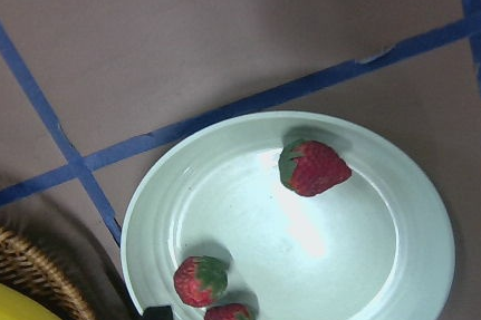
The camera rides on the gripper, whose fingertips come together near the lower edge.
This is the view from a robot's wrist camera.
Operator: My fingers vs the plate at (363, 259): how far apart, left to right, in cm?
Robot: The sideways correction needed to align the end effector with the plate is 2.9 centimeters to the right.
Operator: What's the approach distance from the fingertips to the plate, in cm?
Robot: Looking down the gripper's axis, the fingertips are behind the plate by 16.2 centimeters.
